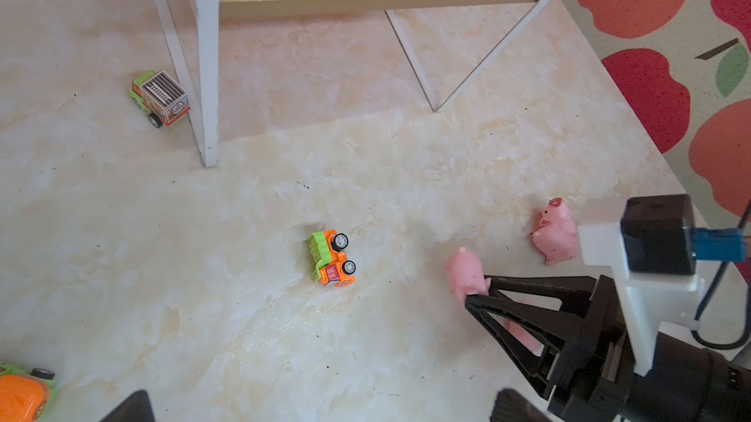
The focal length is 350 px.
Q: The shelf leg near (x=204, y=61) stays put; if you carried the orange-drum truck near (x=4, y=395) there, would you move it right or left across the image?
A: right
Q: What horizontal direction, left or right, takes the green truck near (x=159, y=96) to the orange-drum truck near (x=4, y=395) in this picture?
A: left
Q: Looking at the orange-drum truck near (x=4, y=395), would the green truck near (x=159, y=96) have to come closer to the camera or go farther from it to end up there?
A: closer
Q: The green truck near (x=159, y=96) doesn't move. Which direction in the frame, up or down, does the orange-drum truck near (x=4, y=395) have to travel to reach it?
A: up
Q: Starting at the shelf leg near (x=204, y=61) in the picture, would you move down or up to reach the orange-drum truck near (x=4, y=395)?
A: down
